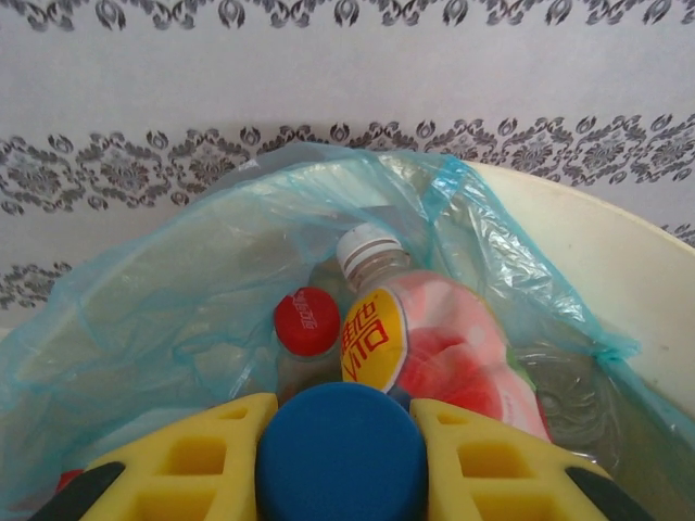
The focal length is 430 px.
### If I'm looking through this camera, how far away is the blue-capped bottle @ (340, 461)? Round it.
6 cm

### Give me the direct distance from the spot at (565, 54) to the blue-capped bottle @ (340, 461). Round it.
28 cm

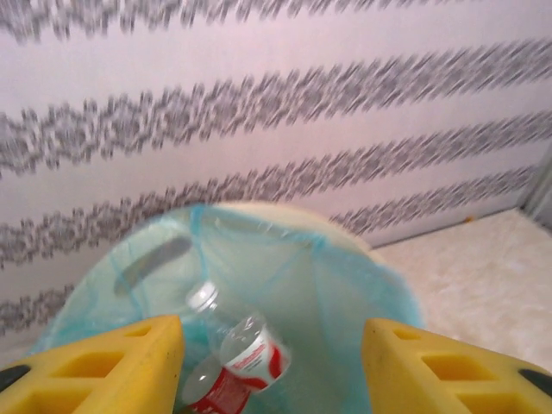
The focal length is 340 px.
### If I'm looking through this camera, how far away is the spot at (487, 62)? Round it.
52 cm

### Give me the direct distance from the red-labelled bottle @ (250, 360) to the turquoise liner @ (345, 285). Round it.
13 cm

